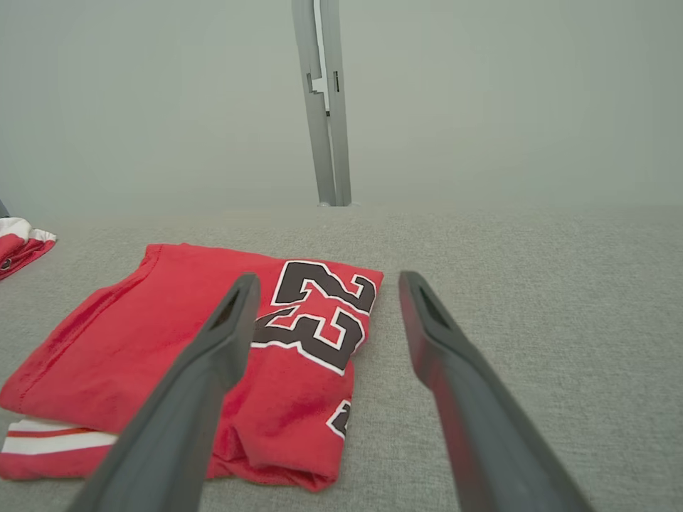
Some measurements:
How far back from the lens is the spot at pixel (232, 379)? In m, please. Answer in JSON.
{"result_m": 0.082}
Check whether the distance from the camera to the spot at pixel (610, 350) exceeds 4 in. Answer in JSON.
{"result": true}
